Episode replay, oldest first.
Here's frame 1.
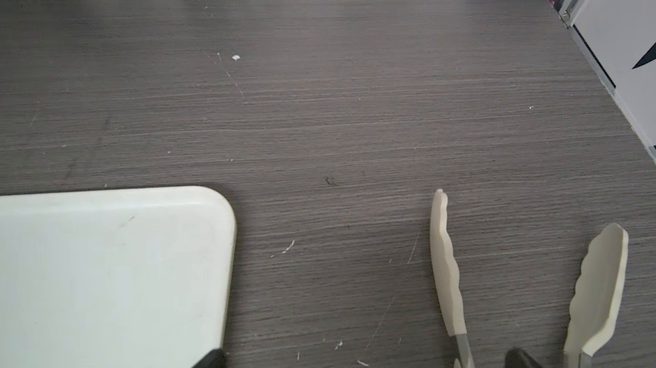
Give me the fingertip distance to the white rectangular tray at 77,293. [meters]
0.213 metres

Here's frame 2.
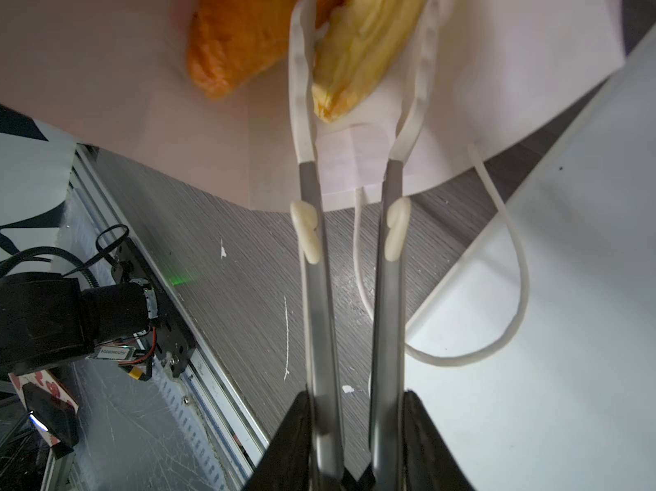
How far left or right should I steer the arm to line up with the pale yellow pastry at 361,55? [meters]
right by 0.004 metres

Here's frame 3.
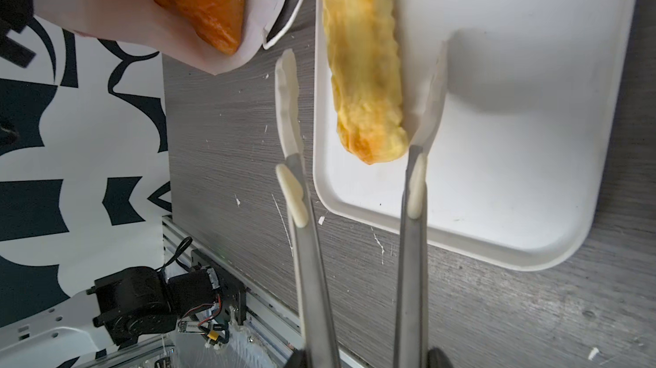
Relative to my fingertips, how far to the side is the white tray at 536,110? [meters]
right by 0.097 metres

